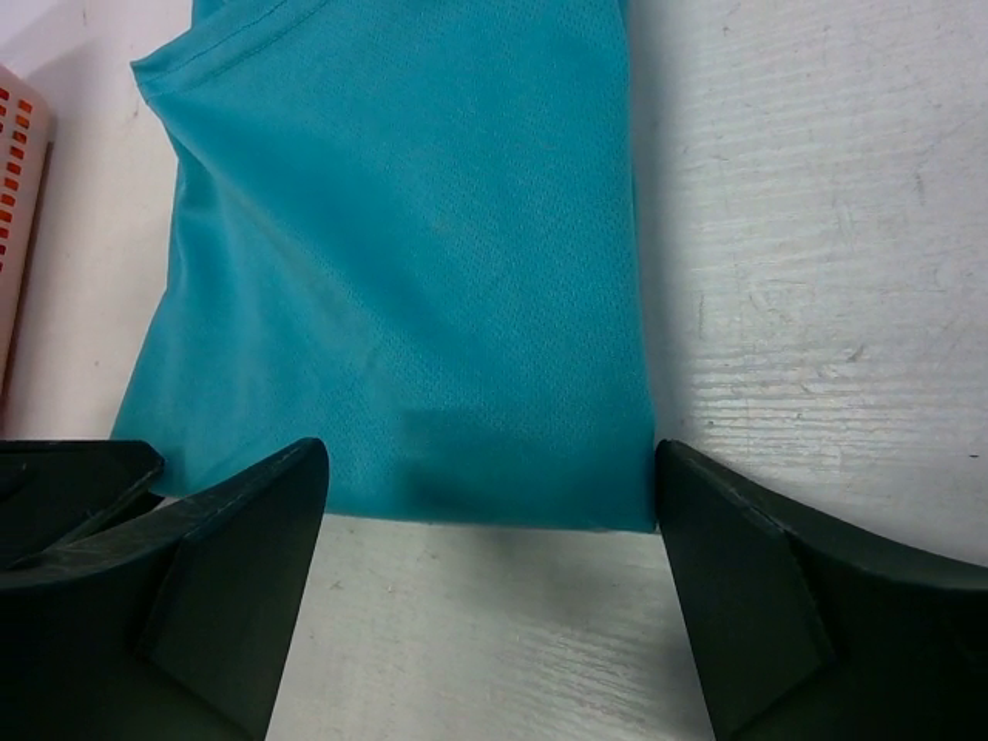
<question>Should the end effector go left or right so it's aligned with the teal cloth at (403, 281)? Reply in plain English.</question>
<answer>Easy: left.</answer>
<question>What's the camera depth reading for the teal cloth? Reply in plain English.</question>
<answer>The camera is 17.0 cm from the teal cloth.</answer>
